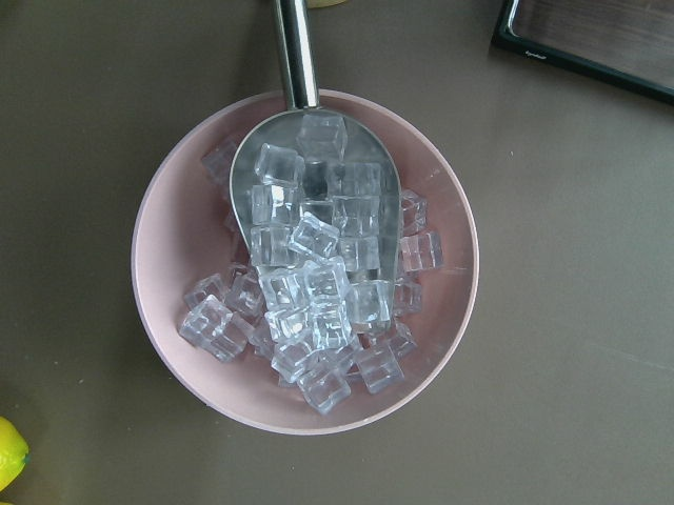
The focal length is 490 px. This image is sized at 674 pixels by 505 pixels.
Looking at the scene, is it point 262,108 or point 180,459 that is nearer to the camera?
point 262,108

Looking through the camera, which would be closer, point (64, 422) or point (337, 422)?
point (337, 422)

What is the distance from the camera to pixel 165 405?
0.38m

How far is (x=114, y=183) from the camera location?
0.37 m

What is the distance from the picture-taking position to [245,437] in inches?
15.11

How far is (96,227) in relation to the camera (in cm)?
37.2

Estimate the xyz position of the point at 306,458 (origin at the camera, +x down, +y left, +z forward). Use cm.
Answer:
(16.4, 2.5, 38.5)

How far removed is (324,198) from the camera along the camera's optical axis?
0.29 metres

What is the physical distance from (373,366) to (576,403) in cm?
19.3

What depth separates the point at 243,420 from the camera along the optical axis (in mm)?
281

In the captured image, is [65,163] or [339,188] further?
[65,163]

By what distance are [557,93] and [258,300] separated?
0.28 meters

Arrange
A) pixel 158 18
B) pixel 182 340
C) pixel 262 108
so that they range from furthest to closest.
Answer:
pixel 158 18, pixel 182 340, pixel 262 108

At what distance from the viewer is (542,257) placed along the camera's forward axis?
0.38 m

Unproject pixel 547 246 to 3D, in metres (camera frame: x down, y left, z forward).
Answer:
(-0.003, -0.163, 0.381)

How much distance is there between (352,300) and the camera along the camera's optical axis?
0.941 ft

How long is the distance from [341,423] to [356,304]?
0.07 metres

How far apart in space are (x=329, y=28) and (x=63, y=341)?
0.32 meters

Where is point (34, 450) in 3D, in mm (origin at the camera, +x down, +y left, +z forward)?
(157, 238, 380)

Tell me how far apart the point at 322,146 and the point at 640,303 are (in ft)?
0.95

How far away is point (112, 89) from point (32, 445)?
0.28 m

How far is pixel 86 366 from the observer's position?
0.38 meters

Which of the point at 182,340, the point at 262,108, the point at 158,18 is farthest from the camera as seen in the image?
the point at 158,18
